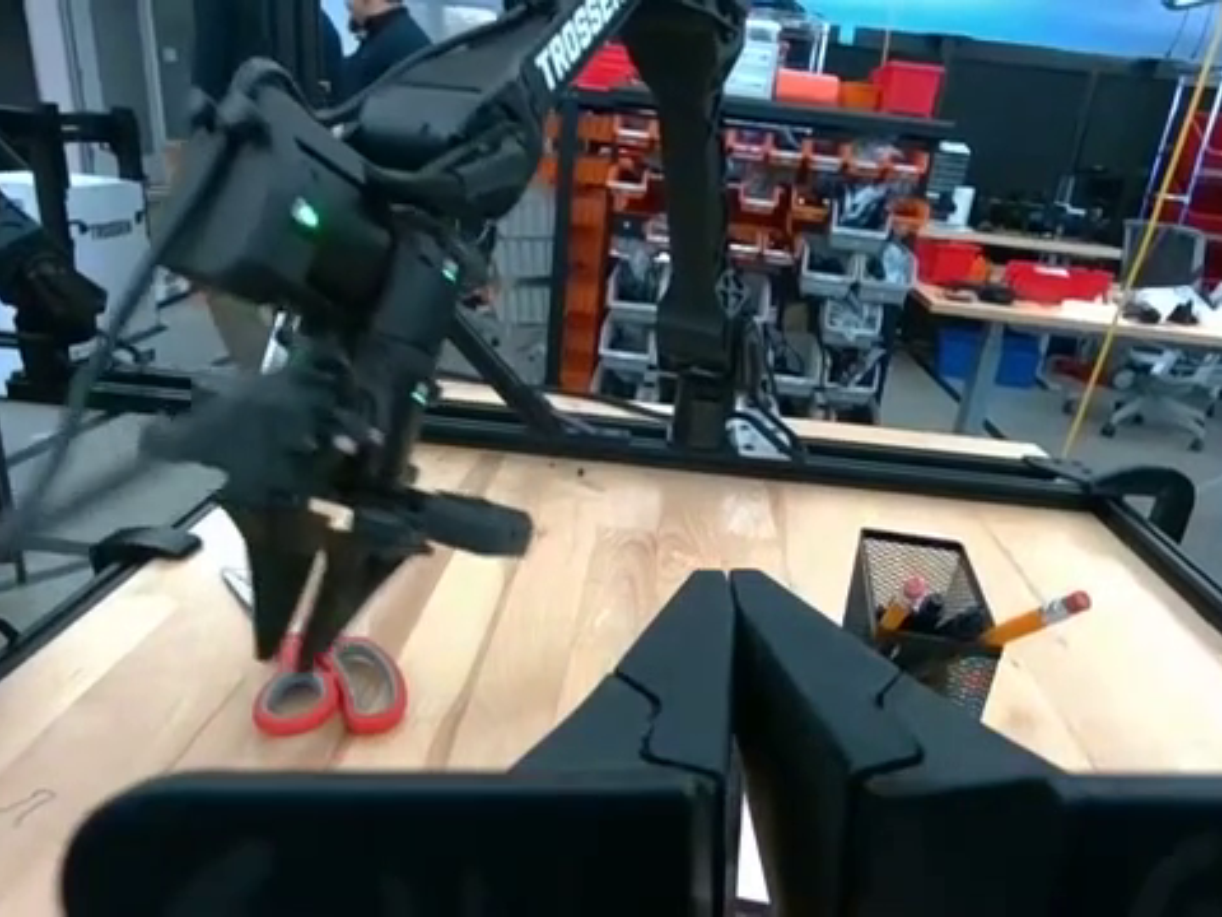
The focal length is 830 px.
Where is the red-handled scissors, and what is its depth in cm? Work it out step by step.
Pixel: (352, 686)
Edges: (266, 686), (403, 686)
Apparent span = 403 - 266 = 137 px
Real span: about 6.6 cm
Distance = focal length * real span / apparent span = 830 * 6.6 / 137 = 40.0 cm
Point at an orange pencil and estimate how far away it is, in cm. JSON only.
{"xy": [1060, 610], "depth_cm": 29.7}
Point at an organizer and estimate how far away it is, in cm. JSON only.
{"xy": [953, 666], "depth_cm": 34.2}
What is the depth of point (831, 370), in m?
2.254
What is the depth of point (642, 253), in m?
2.363
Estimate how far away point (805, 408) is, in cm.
224.2
